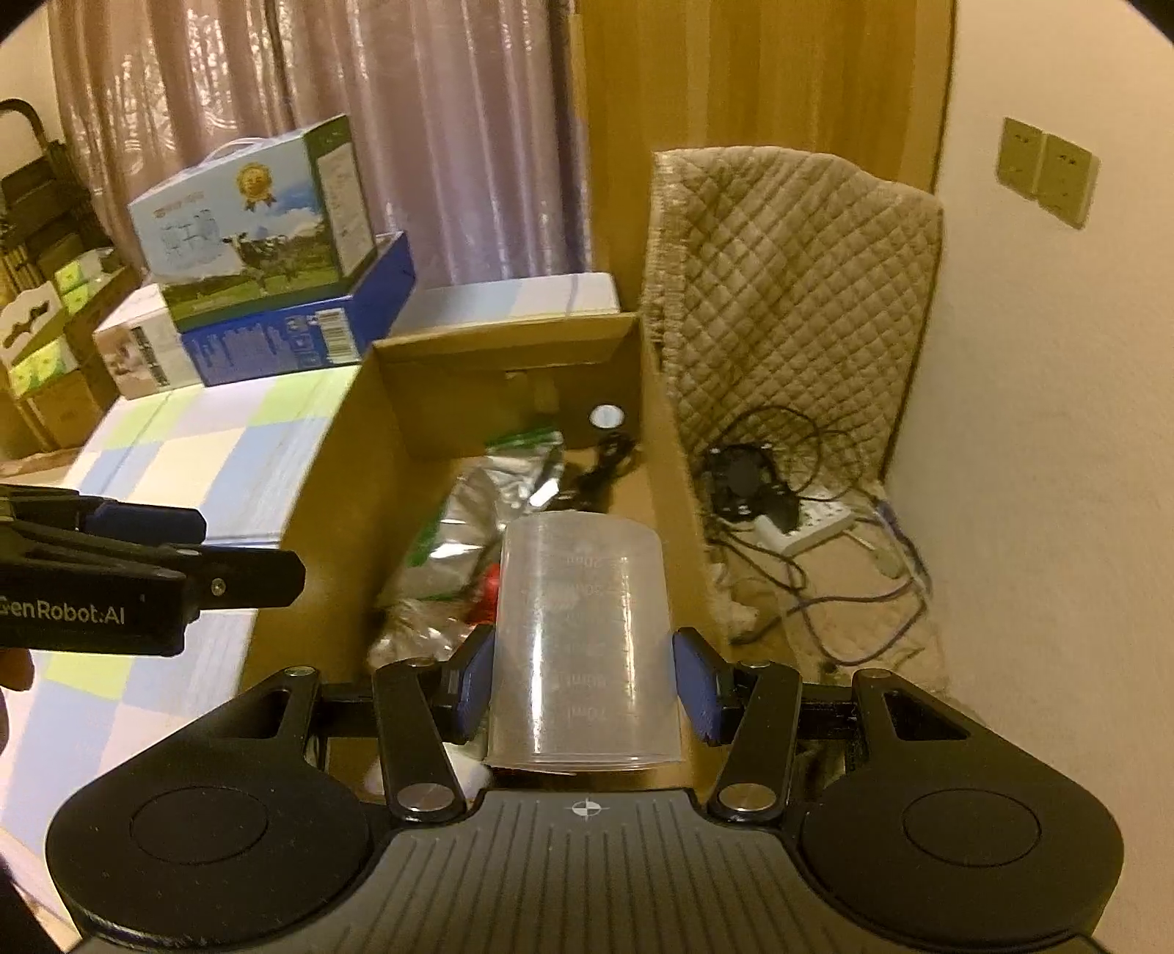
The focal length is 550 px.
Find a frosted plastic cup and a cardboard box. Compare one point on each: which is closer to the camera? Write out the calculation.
Frosted plastic cup: pixel (585, 684), depth ~ 12.1 cm
Cardboard box: pixel (266, 223), depth ~ 46.2 cm
Compare the depths: 12.1 < 46.2
Answer: frosted plastic cup
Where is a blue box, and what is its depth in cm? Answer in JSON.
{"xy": [328, 332], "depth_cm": 56.9}
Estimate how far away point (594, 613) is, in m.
0.131
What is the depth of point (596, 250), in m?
0.706
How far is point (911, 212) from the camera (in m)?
0.565
